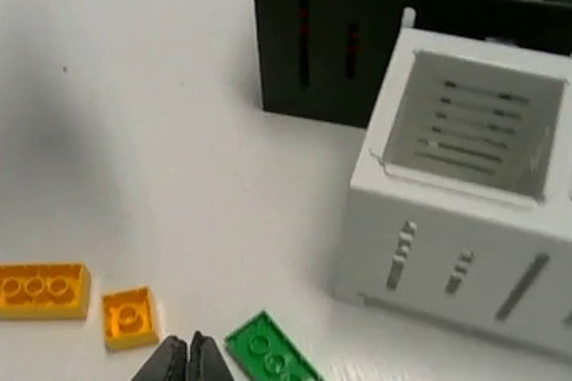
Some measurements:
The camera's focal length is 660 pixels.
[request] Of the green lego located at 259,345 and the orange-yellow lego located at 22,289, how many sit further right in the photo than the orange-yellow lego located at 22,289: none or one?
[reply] one
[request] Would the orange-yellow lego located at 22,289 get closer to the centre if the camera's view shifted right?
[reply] no
